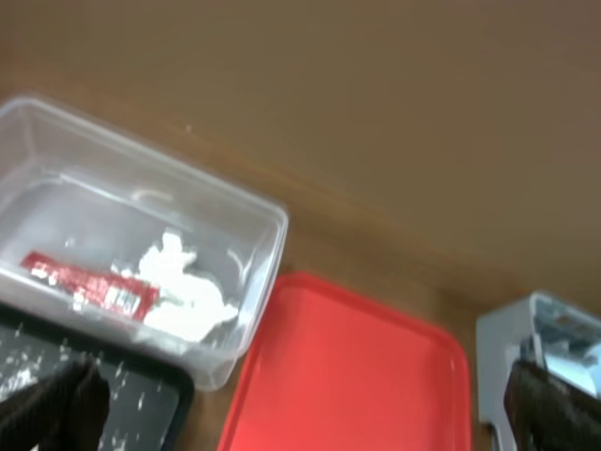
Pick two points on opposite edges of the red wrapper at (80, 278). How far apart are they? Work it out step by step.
Actual span ≈ 13.7 cm
Endpoints: (23, 259), (152, 304)
Apparent span = sqrt((152 - 23)^2 + (304 - 259)^2) = 137 px
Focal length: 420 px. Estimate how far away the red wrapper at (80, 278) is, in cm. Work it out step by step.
Depth = focal length * actual span / apparent span = 420 * 13.7 / 137 = 42.0 cm
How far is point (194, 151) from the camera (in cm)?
61.0
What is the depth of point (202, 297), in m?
0.477
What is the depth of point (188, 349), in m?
0.377
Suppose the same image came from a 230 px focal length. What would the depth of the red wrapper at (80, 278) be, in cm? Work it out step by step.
Depth = focal length * actual span / apparent span = 230 * 13.7 / 137 = 23.0 cm
